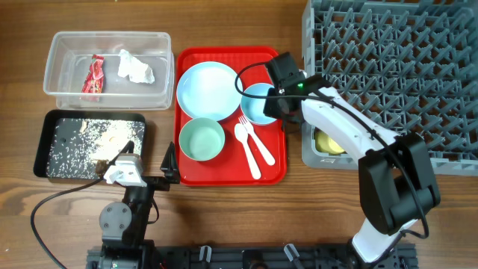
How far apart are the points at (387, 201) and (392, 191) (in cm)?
1.5
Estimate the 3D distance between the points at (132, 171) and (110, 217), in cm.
12.3
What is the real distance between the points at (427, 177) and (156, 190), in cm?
51.2
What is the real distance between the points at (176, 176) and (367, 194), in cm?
38.6
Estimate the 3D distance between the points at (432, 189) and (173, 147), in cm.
49.1
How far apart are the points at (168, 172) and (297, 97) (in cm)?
29.6
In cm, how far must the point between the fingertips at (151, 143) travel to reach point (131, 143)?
4.8
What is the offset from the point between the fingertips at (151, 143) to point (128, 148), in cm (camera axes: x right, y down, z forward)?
-5.1, 1.1, -0.6
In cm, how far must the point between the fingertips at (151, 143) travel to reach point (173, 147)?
5.3
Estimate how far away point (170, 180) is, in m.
0.721
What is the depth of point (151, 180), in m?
0.679
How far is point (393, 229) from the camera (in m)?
0.481
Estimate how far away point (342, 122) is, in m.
0.533
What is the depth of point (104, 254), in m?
0.643
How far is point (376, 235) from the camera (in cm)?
57.5
